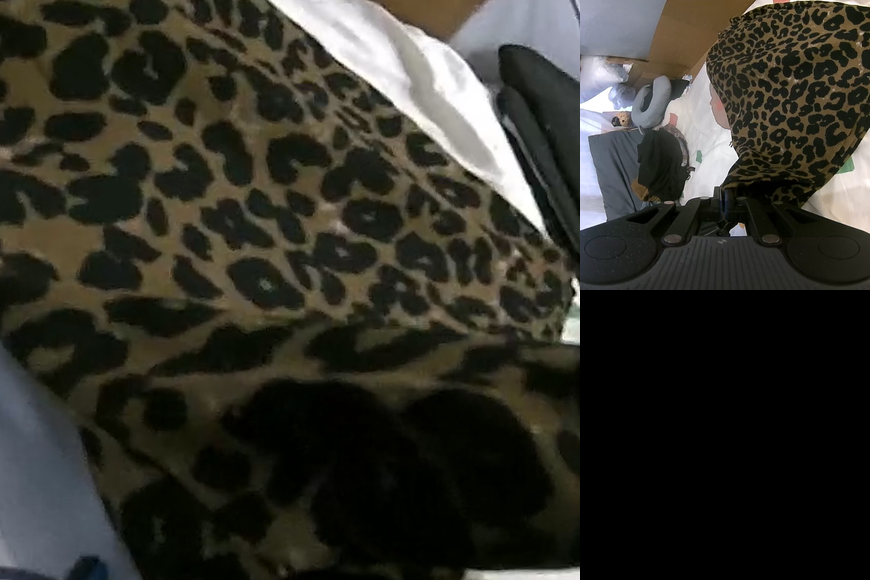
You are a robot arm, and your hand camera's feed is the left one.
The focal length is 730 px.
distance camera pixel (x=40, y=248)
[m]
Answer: 0.199 m
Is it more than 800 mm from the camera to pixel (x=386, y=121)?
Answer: Nope
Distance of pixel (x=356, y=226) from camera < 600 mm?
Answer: Yep
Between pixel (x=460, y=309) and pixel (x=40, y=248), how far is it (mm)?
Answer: 189 mm
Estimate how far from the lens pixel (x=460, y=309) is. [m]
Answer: 0.316 m
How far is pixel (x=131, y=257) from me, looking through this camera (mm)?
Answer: 218 mm
